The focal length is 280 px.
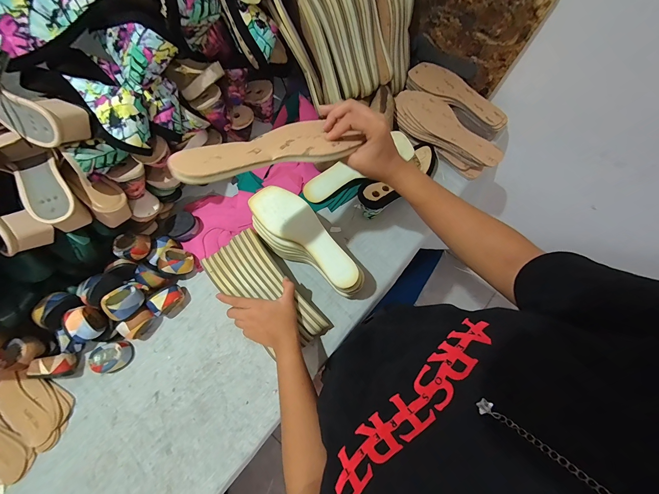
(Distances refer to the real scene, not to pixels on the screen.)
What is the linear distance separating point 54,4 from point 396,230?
0.64 m

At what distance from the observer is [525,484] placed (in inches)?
5.56

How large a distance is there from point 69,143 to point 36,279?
253 millimetres

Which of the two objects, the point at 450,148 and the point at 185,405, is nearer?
the point at 185,405

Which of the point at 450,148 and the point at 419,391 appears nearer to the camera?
the point at 419,391

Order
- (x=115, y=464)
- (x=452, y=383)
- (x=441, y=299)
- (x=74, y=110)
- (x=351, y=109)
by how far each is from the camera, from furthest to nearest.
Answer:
(x=441, y=299), (x=115, y=464), (x=74, y=110), (x=351, y=109), (x=452, y=383)

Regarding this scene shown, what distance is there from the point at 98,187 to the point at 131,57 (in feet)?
0.67

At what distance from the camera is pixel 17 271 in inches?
18.39

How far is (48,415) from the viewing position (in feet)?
1.68

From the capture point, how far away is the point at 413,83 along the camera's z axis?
0.68 m

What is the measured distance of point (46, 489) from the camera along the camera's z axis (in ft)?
1.56

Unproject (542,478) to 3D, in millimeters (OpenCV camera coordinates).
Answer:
(106, 115, 140)

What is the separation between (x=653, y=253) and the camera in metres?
0.73

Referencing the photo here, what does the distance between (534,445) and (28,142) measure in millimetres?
627

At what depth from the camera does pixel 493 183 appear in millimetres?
860

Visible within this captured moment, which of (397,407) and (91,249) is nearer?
(397,407)

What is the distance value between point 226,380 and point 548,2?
865mm

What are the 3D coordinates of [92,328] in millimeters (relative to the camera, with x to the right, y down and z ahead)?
(-416, 144, 498)

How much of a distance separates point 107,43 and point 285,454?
642 millimetres

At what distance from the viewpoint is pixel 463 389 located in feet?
0.64

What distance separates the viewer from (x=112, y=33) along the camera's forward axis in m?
0.42

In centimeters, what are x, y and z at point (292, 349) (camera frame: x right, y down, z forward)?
(-5.8, 16.0, 44.1)

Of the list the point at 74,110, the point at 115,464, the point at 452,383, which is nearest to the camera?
the point at 452,383
